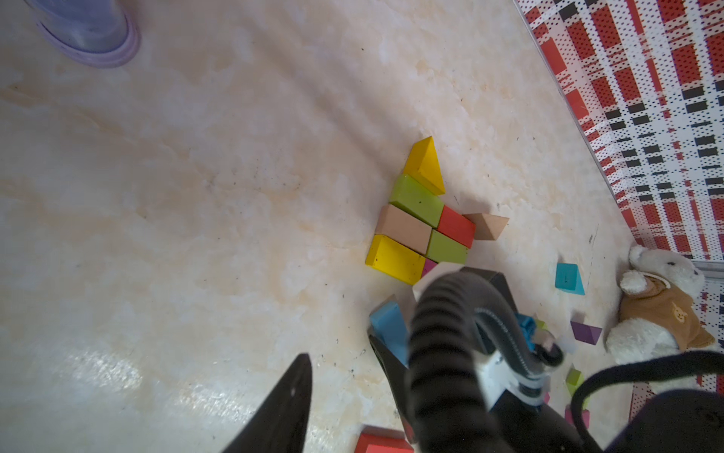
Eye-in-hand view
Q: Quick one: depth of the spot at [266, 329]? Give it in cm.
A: 20.1 cm
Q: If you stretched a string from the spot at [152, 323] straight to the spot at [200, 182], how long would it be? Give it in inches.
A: 3.6 in
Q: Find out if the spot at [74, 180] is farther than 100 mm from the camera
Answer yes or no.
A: yes
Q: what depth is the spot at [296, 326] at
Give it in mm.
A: 213 mm
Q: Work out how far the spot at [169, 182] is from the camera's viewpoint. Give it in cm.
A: 17.2 cm
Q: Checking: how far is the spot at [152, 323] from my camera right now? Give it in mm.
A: 166 mm
